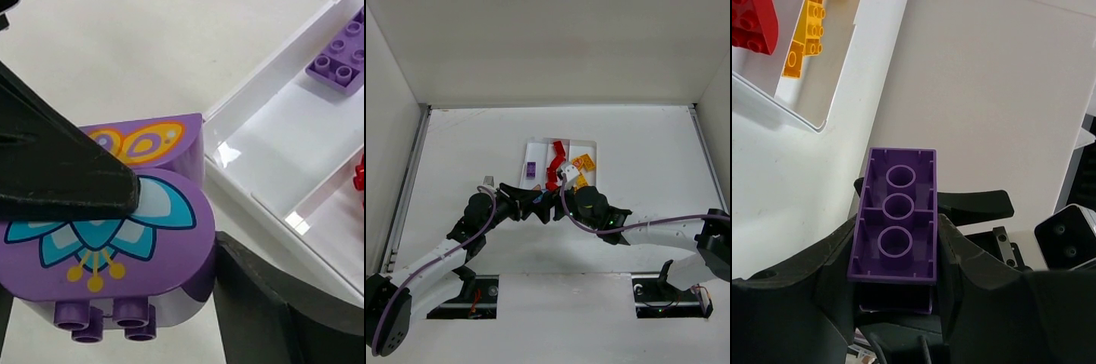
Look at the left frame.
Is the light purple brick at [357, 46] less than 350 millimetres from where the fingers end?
yep
